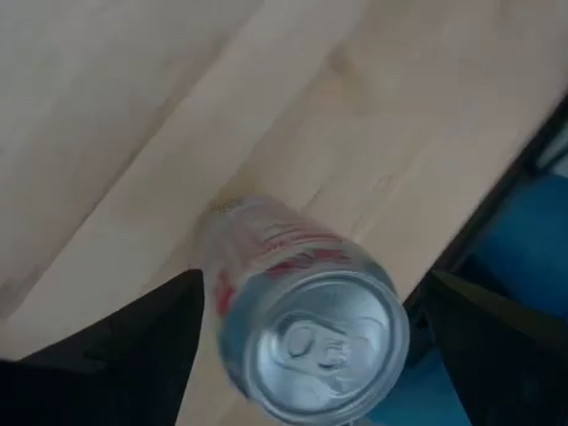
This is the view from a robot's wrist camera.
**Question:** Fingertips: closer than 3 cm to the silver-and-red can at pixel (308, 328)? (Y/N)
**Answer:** Y

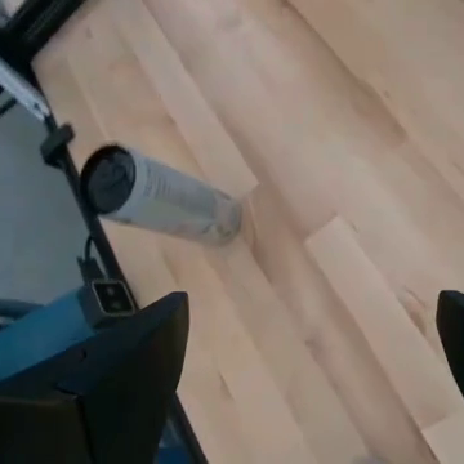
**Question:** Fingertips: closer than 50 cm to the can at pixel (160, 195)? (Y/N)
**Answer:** Y

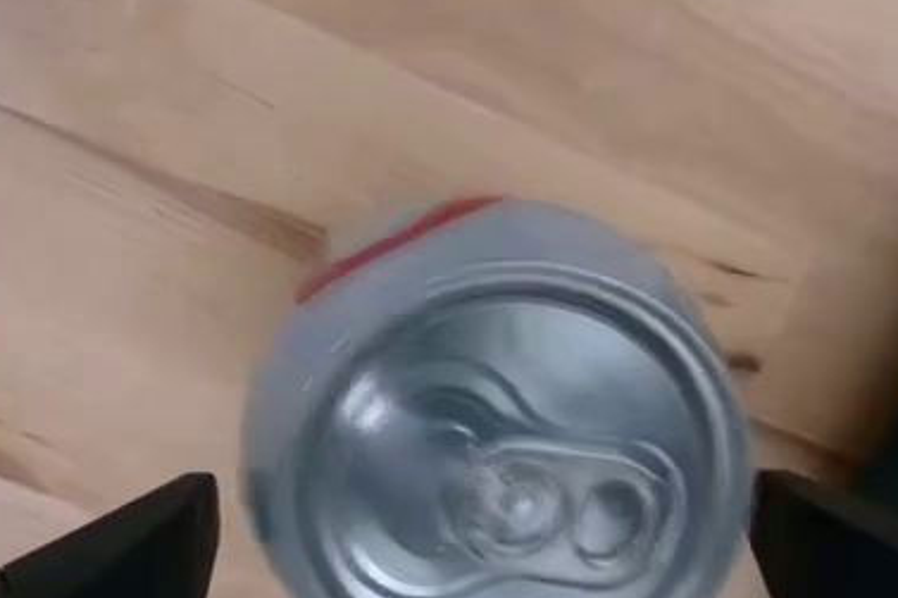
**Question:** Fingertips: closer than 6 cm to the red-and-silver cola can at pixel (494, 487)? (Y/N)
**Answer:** Y

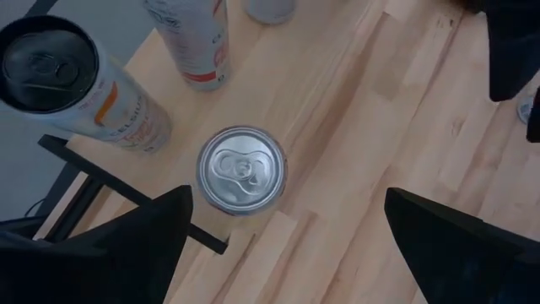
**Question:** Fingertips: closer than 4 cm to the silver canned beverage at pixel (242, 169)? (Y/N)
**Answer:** N

